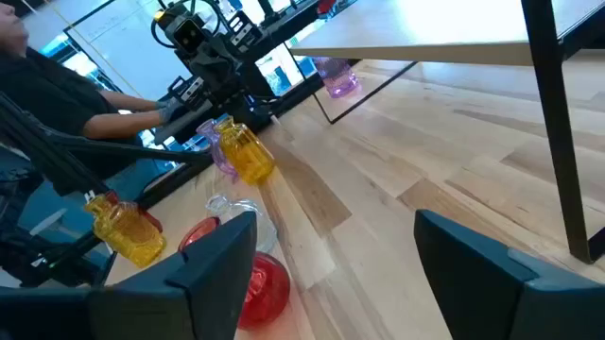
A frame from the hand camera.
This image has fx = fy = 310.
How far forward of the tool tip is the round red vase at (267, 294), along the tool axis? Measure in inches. About 4.5 inches
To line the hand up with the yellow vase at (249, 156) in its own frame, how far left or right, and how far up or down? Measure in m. Left 0.110 metres / down 0.100 metres
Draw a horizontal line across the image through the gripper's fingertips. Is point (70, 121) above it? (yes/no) Yes
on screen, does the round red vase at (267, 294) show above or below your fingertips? Below
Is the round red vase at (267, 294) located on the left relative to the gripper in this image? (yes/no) Yes
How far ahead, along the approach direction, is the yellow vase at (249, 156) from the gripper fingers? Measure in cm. About 38.5 centimetres
